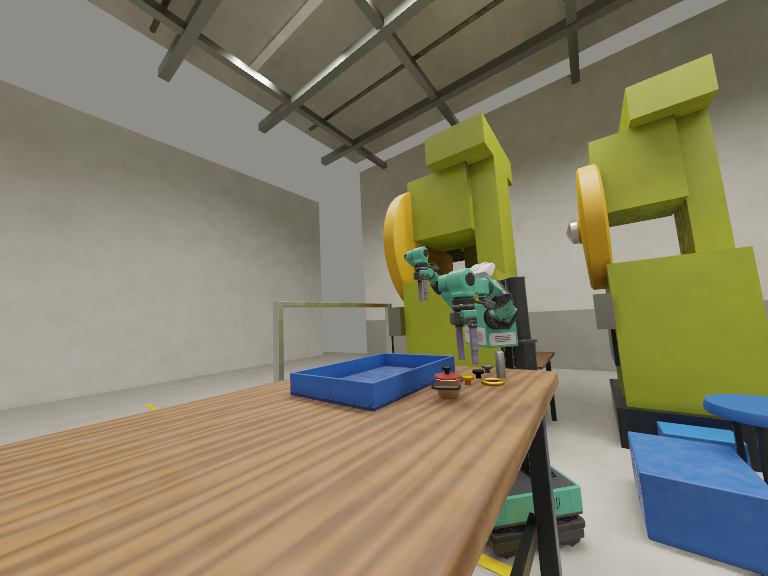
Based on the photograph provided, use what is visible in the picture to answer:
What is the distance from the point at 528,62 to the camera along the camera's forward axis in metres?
4.96

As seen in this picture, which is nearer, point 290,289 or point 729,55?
point 729,55

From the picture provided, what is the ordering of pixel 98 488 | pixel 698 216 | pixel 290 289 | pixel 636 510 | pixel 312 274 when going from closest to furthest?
pixel 98 488 → pixel 636 510 → pixel 698 216 → pixel 290 289 → pixel 312 274

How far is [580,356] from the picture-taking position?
467.8 cm

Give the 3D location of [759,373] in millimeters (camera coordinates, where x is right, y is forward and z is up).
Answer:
(2302, 1714, -524)

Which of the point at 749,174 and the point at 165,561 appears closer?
the point at 165,561

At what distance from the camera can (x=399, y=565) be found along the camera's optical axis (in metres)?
0.27

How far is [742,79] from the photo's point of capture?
3.80 meters

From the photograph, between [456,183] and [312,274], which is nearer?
[456,183]

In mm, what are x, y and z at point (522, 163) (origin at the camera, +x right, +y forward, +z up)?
(2676, 5403, 2406)

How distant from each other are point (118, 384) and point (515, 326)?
671.5 cm

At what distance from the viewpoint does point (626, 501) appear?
4.803ft

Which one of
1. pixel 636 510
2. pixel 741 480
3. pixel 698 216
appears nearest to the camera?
pixel 741 480

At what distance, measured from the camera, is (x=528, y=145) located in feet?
17.57

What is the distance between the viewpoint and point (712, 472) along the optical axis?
3.977 ft

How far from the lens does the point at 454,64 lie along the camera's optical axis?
4.92m

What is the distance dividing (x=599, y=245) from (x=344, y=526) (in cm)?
260.3

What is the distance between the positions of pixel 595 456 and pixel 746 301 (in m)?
1.37

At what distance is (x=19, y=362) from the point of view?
4190mm

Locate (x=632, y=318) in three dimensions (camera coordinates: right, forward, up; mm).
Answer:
(1846, 2076, -227)

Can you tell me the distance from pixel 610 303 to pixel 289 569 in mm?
2574

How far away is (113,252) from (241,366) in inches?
133.61

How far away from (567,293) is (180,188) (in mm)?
8088
